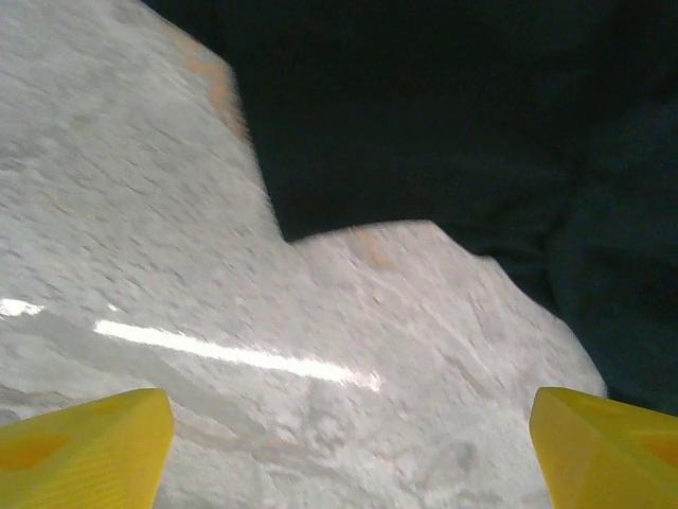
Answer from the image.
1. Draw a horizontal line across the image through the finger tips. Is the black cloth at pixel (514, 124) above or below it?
above
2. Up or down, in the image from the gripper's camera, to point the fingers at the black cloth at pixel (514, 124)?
up
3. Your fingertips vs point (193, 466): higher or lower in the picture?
higher
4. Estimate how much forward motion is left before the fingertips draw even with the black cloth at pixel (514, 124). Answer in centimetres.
11.2 centimeters
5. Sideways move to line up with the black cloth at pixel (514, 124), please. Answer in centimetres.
right: 6.9 centimeters
